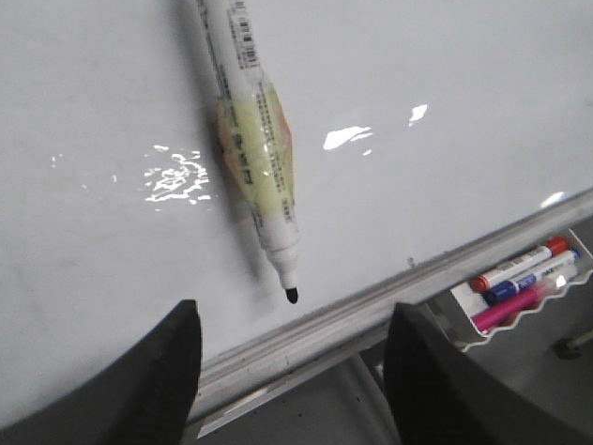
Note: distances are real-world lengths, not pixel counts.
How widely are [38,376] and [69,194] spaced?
6.2 centimetres

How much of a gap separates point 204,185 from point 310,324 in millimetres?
82

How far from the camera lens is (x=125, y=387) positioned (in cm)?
7.5

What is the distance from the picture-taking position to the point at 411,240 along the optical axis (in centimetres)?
24.4

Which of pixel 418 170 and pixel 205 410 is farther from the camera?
pixel 418 170

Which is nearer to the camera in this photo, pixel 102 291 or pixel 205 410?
pixel 102 291

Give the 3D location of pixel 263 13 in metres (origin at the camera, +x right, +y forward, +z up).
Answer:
(-0.013, 0.182, 0.083)

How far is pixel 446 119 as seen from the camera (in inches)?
9.62

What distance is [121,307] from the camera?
171mm

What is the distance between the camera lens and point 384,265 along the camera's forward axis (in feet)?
0.775

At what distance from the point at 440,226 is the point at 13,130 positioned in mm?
202

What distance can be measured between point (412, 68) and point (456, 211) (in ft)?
0.275

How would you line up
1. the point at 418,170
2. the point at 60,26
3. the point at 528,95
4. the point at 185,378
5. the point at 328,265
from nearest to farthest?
1. the point at 185,378
2. the point at 60,26
3. the point at 328,265
4. the point at 418,170
5. the point at 528,95

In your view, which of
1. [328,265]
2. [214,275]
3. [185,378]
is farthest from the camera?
[328,265]

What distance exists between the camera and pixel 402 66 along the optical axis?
223 mm

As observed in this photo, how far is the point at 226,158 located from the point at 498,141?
0.174m

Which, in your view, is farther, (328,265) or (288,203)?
(328,265)

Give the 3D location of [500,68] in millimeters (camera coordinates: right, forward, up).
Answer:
(116, 261, 88)

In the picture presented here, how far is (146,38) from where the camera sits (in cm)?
16.1

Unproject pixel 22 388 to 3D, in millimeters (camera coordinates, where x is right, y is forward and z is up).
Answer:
(-91, 158, -55)

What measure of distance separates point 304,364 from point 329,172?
3.53 inches

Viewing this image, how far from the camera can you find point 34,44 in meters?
0.144

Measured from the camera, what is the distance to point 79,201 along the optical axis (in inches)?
6.21
